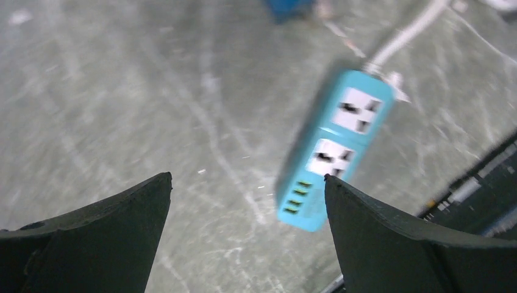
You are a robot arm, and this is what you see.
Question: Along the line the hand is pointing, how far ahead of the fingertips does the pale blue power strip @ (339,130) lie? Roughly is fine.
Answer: 8 cm.

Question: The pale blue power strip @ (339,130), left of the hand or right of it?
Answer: Going by the photo, right.

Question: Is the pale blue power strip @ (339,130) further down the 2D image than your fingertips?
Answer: No.

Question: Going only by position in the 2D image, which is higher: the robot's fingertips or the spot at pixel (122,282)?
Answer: The robot's fingertips are higher in the 2D image.

